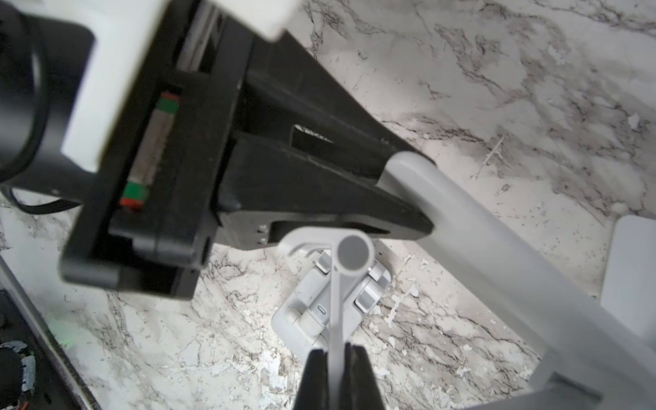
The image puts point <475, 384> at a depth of 271 mm.
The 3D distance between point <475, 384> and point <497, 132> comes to 210 mm.
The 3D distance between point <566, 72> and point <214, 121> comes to 329 mm.
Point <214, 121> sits 79 mm from the camera.
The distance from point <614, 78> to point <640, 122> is 42 mm.
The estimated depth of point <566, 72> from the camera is 276 mm.
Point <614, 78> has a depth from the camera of 267 mm.
